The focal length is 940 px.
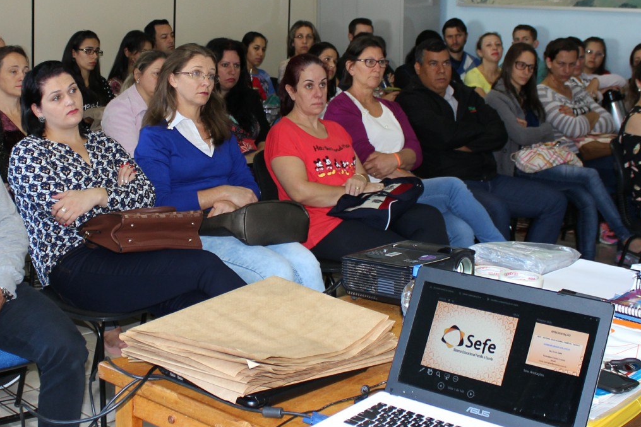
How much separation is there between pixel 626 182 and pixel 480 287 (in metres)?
3.17

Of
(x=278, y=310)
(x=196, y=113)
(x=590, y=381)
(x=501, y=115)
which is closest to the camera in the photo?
(x=590, y=381)

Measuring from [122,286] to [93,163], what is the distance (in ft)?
1.50

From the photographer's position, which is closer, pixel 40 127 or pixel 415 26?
pixel 40 127

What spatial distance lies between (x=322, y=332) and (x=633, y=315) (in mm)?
801

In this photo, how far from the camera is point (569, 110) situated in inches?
232

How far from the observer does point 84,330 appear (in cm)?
434

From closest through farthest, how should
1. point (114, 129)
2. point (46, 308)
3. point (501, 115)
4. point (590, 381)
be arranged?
point (590, 381) → point (46, 308) → point (114, 129) → point (501, 115)

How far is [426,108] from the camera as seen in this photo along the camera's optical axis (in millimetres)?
4865

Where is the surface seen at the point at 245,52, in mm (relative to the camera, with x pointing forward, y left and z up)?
(6344, 510, 1102)

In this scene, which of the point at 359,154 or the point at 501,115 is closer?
the point at 359,154

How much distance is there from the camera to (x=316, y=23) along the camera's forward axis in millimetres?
9126

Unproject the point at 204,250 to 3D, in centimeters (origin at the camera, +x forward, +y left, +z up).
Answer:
(328, 41, -13)

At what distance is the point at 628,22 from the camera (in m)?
7.76

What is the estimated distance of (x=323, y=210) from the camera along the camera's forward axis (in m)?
3.86

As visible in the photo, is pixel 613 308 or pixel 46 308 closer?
pixel 613 308

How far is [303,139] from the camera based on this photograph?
3.96 metres

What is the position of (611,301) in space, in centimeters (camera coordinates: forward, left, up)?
(242, -70, -21)

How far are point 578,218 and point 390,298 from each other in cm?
324

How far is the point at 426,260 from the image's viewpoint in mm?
2495

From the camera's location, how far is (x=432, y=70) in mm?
5135

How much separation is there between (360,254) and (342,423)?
34.1 inches

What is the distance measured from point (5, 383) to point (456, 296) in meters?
2.20
